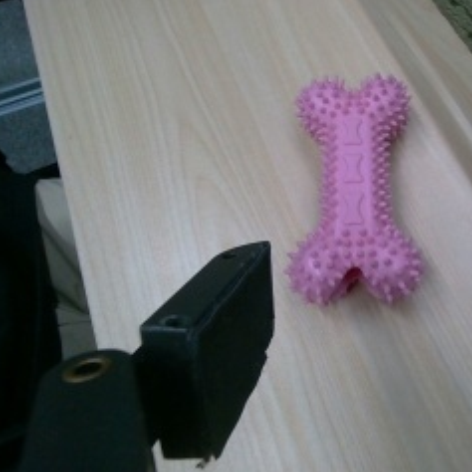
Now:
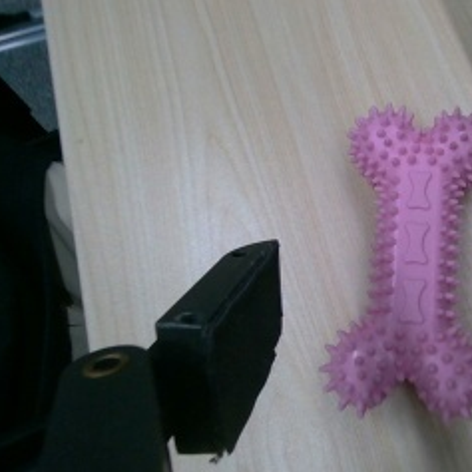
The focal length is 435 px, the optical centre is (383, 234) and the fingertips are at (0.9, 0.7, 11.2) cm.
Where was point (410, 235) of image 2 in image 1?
[347, 162]
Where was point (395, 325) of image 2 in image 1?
[341, 227]
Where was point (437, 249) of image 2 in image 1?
[369, 171]
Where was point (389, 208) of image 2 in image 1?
[330, 147]
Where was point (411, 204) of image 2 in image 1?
[346, 141]
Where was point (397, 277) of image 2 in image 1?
[340, 193]
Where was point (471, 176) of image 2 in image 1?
[393, 121]
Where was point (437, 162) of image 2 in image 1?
[365, 111]
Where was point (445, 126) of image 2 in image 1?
[368, 85]
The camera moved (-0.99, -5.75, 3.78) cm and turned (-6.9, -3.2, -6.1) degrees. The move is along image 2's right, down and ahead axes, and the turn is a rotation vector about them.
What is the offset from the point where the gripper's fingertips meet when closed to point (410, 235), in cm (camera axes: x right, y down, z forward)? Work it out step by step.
In image 1: (347, 162)
Lens distortion: small
With the camera's turn undone = (347, 162) rotated by (6.9, 3.2, 6.1) degrees = (382, 105)
Disparity in y = 105 - 235 = -130 px
Pixels from centre = 105 - 234 = -129 px
Depth = (focal length * move down - pixels from centre * move ahead) / disparity = (435 * (-5.75) - (-129) * 3.78) / (-130) = (-2501.25 - (-487.62)) / (-130) = -2013.63 / (-130) = 15.5 cm
Right of the camera = (x - centre x) * depth / focal length = (410 - 383) * 15.5 / 435 = 1.0 cm
Down from the camera = (y - centre y) * depth / focal length = (235 - 234) * 15.5 / 435 = 0.0 cm
From the fingertips = (right, down, depth) - fingertips = (1.0, 0.0, 15.5) - (0.9, 0.7, 11.2) = (0.1, -0.7, 4.3) cm
Between the fingers? no
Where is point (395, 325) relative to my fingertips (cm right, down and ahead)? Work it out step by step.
In image 1: (341, 227)
Lens distortion: small
With the camera's turn undone = (341, 227) rotated by (6.9, 3.2, 6.1) degrees = (369, 171)
Disparity in y = 171 - 325 = -154 px
Pixels from centre = 171 - 234 = -63 px
Depth = (focal length * move down - pixels from centre * move ahead) / disparity = (435 * (-5.75) - (-63) * 3.78) / (-154) = (-2501.25 - (-238.14)) / (-154) = -2263.11 / (-154) = 14.7 cm
Right of the camera = (x - centre x) * depth / focal length = (395 - 383) * 14.7 / 435 = 0.4 cm
Down from the camera = (y - centre y) * depth / focal length = (325 - 234) * 14.7 / 435 = 3.1 cm
From the fingertips = (right, down, depth) - fingertips = (0.4, 3.1, 14.7) - (0.9, 0.7, 11.2) = (-0.5, 2.4, 3.5) cm
Between the fingers? no
